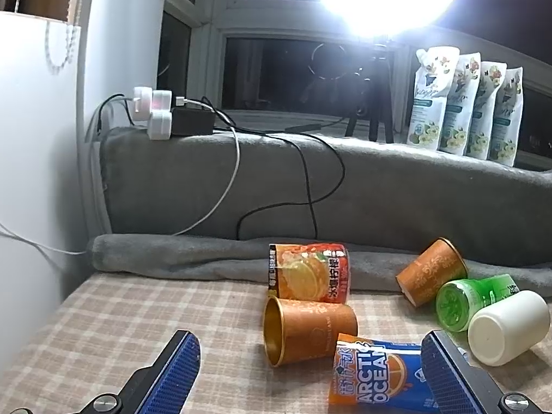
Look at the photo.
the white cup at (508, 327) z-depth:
31 centimetres.
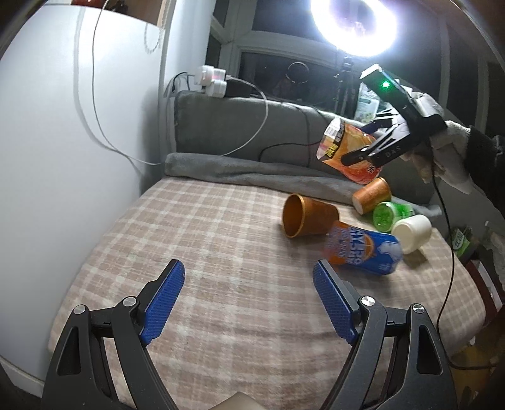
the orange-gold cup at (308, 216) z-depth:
28 centimetres.
